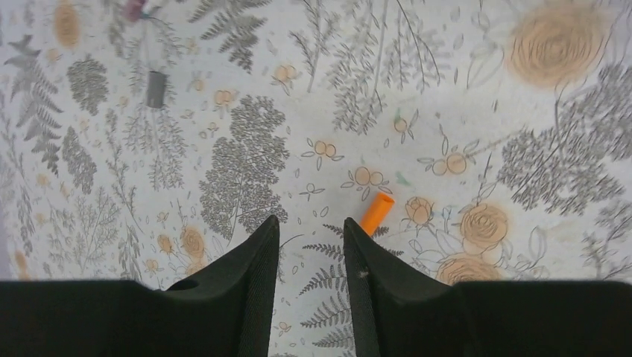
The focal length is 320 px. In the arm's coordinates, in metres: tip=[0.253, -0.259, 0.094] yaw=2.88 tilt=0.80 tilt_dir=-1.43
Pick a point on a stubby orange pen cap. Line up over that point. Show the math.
Stubby orange pen cap: at (382, 202)
Where the gripper would land: (359, 191)
Gap right in the image ≈ 0.017 m
Gap up in the image ≈ -0.007 m
Image right, in the arm's axes = (cos(yaw), sin(yaw)) = (cos(2.88), sin(2.88)) = (-0.966, 0.259)
Image up, in the arm's axes = (-sin(yaw), cos(yaw)) = (-0.259, -0.966)
Move = gap right × image right + gap up × image up = 0.017 × (-0.966, 0.259) + (-0.007) × (-0.259, -0.966) = (-0.015, 0.011) m
Target = tip + move = (0.253, -0.259) + (-0.015, 0.011) = (0.238, -0.248) m
Distance to move = √((-0.015)² + 0.011²) = 0.019 m
Lined up before the move (within 0.02 m)? 0.019 < 0.02, so yes
